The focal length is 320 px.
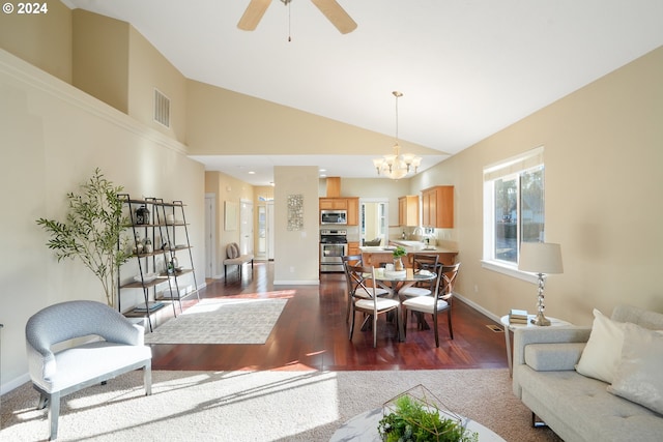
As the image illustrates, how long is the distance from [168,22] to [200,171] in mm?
2953

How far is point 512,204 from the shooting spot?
168 inches

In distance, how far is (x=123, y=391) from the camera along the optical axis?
261 cm

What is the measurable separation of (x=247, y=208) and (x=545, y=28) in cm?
872

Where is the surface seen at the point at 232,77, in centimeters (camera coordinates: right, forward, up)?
(-161, 520, 234)

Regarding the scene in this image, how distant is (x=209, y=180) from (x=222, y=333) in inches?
187

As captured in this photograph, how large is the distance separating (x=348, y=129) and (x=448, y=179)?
211 cm

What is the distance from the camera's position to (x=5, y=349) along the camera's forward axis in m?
2.65

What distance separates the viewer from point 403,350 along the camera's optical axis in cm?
342

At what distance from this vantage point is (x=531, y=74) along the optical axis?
2898mm

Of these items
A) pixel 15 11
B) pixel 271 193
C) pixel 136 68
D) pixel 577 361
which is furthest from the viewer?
pixel 271 193

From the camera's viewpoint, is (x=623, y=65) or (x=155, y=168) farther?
(x=155, y=168)

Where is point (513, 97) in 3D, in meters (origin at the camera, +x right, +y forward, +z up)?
(1.91, 3.38, 1.30)

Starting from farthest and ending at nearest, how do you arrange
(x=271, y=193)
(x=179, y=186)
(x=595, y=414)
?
(x=271, y=193) > (x=179, y=186) > (x=595, y=414)

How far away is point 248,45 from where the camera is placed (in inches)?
156

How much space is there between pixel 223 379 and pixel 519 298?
339cm

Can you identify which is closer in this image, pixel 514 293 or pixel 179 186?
pixel 514 293

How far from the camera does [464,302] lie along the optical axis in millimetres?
5387

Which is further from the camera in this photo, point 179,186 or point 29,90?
point 179,186

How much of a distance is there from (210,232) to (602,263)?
283 inches

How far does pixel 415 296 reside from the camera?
13.4 feet

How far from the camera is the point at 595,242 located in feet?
8.99

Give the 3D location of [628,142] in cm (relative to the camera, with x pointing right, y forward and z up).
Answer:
(225, 243, 60)
